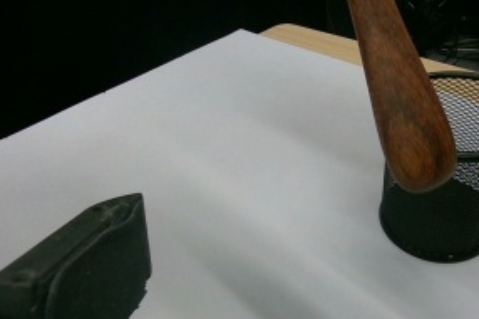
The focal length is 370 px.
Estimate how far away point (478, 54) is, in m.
1.680
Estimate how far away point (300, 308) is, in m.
0.237
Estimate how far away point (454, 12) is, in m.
1.791
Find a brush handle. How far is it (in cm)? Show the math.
Pixel: (414, 131)
Edge pixels: (369, 91), (427, 74)
Span in the image = √((427 − 369)² + (91 − 74)²) = 60 px
Actual span ≈ 2.4 cm
Distance from the camera = focal length × actual span ÷ span in the image = 370 × 2.4 ÷ 60 = 14.8 cm
